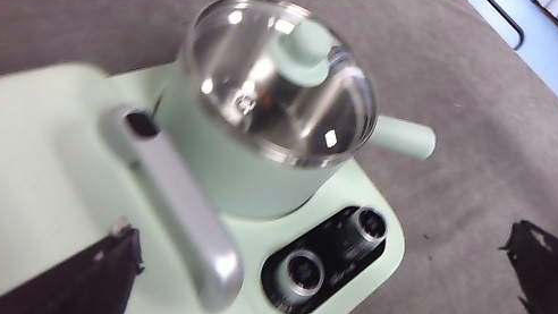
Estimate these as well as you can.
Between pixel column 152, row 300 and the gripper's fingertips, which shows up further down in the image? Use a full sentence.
In the image, pixel column 152, row 300 appears further down.
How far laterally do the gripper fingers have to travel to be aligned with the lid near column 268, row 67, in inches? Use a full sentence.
Compared with the fingertips, the lid near column 268, row 67 sits off to the side by 1.7 in left.
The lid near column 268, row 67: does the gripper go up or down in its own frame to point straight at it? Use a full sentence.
For pointing at the lid near column 268, row 67, the required vertical shift in the tool frame is down.
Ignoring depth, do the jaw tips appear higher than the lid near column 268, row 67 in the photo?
No.
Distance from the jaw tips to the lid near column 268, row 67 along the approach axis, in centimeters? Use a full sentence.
The fingertips would come level with the lid near column 268, row 67 after a forward move of 25.6 cm.
